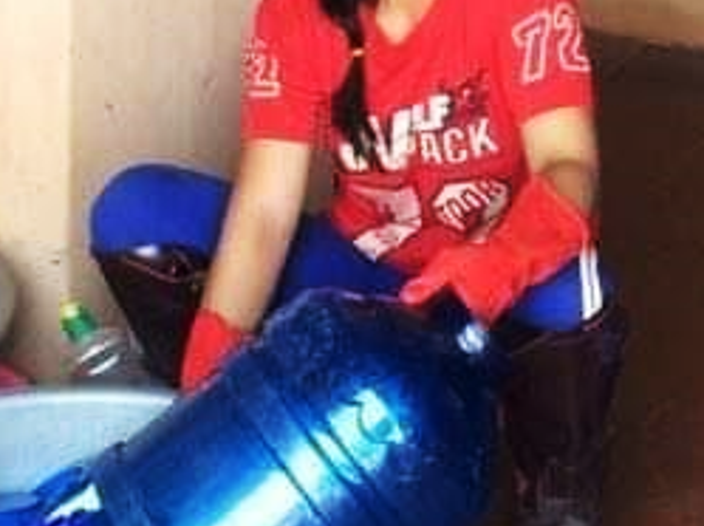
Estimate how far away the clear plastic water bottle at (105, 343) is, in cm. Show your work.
Endpoints: (61, 305), (151, 382)
Physical size ≈ 11.8 cm
Apparent size = sqrt((151 - 61)^2 + (382 - 305)^2) = 118 px
Focal length ≈ 2430 px
Distance = focal length * physical size / apparent size = 2430 * 11.8 / 118 = 243.0 cm
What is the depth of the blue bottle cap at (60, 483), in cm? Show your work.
Endpoints: (32, 502), (87, 470)
Physical size ≈ 5.3 cm
Apparent size = sqrt((87 - 32)^2 + (502 - 470)^2) = 64 px
Distance = focal length * physical size / apparent size = 2430 * 5.3 / 64 = 201.2 cm
